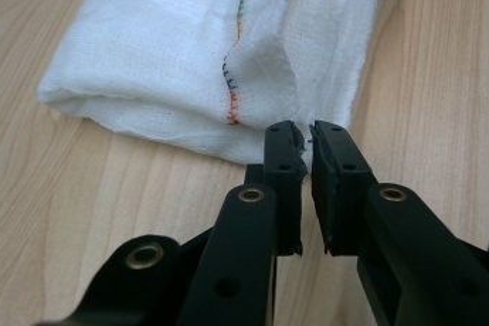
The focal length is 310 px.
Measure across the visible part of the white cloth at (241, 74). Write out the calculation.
Real size ≈ 13.4 cm
Opposite edges: (46, 74), (359, 74)
Size in pixels = 359 - 46 = 313 px
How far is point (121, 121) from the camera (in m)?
0.134
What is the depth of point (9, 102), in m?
0.164
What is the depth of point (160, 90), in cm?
11.9
